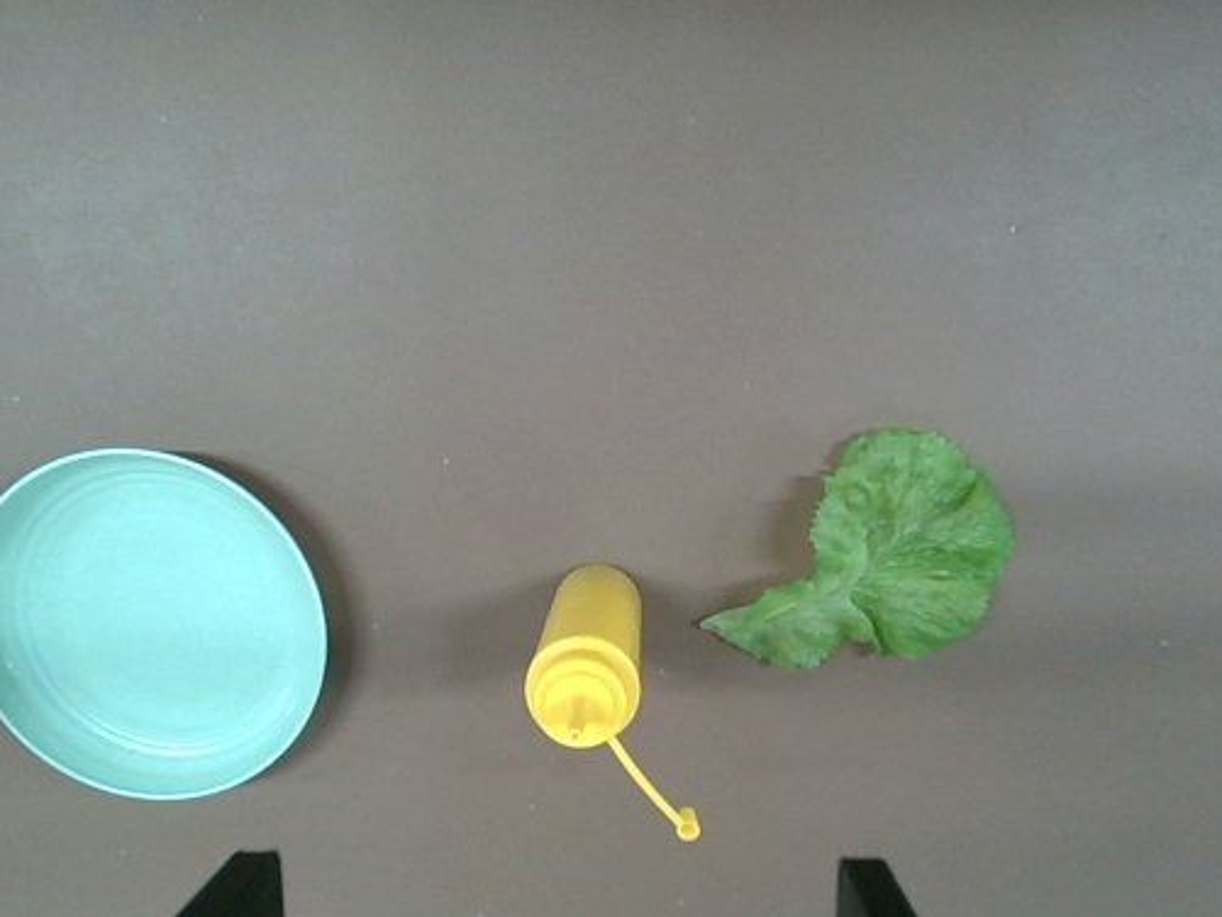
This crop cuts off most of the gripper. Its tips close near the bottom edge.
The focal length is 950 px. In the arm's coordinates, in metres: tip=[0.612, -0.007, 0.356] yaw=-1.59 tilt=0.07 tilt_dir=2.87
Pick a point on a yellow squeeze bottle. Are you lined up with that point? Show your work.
Yellow squeeze bottle: pixel (589, 654)
Going straight down, the gripper lands at: (615, 523)
Error right in the picture ~ -0.008 m
Error up in the picture ~ -0.029 m
Picture right, in the arm's axes = (cos(yaw), sin(yaw)) = (cos(-1.59), sin(-1.59)) = (-0.019, -1.000)
Picture up, in the arm's axes = (-sin(yaw), cos(yaw)) = (1.000, -0.019)
Move = error right * picture right + error up * picture up = -0.008 * (-0.019, -1.000) + (-0.029) * (1.000, -0.019) = (-0.029, 0.009) m
Goal = tip + move = (0.612, -0.007) + (-0.029, 0.009) = (0.583, 0.002) m
Distance to move = sqrt((-0.029)**2 + 0.009**2) = 0.030 m
Lined up (within 0.02 m)? 0.030 >= 0.02, so no
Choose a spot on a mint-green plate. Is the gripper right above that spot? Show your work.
Mint-green plate: pixel (145, 623)
Going straight down, the gripper lands at: (615, 523)
Error right in the picture ~ -0.263 m
Error up in the picture ~ -0.054 m
Picture right, in the arm's axes = (cos(yaw), sin(yaw)) = (cos(-1.59), sin(-1.59)) = (-0.019, -1.000)
Picture up, in the arm's axes = (-sin(yaw), cos(yaw)) = (1.000, -0.019)
Move = error right * picture right + error up * picture up = -0.263 * (-0.019, -1.000) + (-0.054) * (1.000, -0.019) = (-0.049, 0.264) m
Goal = tip + move = (0.612, -0.007) + (-0.049, 0.264) = (0.563, 0.257) m
Distance to move = sqrt((-0.049)**2 + 0.264**2) = 0.269 m
Lined up (within 0.02 m)? 0.269 >= 0.02, so no
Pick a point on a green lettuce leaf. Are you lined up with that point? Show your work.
Green lettuce leaf: pixel (893, 559)
Going straight down, the gripper lands at: (615, 523)
Error right in the picture ~ 0.147 m
Error up in the picture ~ -0.018 m
Picture right, in the arm's axes = (cos(yaw), sin(yaw)) = (cos(-1.59), sin(-1.59)) = (-0.019, -1.000)
Picture up, in the arm's axes = (-sin(yaw), cos(yaw)) = (1.000, -0.019)
Move = error right * picture right + error up * picture up = 0.147 * (-0.019, -1.000) + (-0.018) * (1.000, -0.019) = (-0.021, -0.147) m
Goal = tip + move = (0.612, -0.007) + (-0.021, -0.147) = (0.591, -0.154) m
Distance to move = sqrt((-0.021)**2 + (-0.147)**2) = 0.148 m
Lined up (within 0.02 m)? 0.148 >= 0.02, so no
